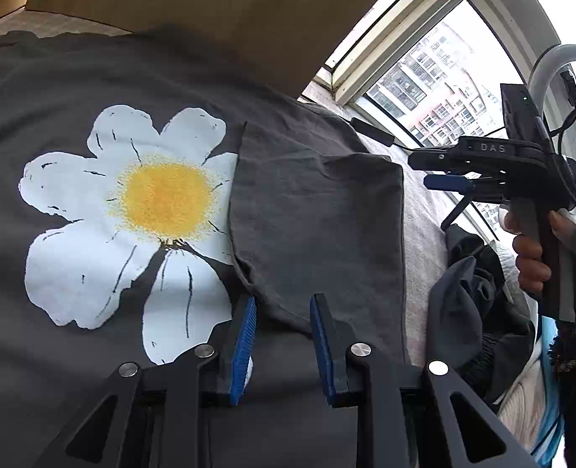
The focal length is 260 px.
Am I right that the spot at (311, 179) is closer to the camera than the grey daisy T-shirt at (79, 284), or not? no
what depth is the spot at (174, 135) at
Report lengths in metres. About 0.180 m.
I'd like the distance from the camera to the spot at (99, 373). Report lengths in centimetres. The camera is 9.0 cm from the spot at (99, 373).
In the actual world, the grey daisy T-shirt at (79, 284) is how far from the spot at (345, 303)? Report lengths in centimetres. I get 18.1 cm.
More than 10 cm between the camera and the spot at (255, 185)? yes
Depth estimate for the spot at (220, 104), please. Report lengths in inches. Estimated at 8.9 in.
